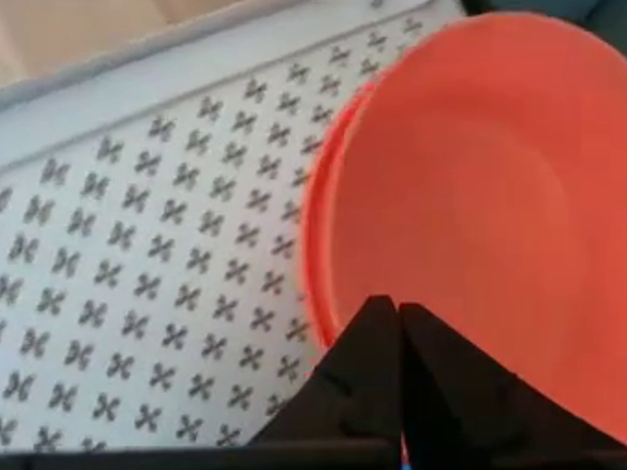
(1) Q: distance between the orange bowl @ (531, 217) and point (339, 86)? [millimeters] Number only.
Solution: 75
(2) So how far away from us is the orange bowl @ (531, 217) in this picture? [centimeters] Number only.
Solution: 18.2
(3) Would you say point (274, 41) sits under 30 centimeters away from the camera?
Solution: Yes
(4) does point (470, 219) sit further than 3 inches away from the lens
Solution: Yes
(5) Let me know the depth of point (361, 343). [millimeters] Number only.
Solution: 86
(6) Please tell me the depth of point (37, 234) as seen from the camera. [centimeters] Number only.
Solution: 16.7
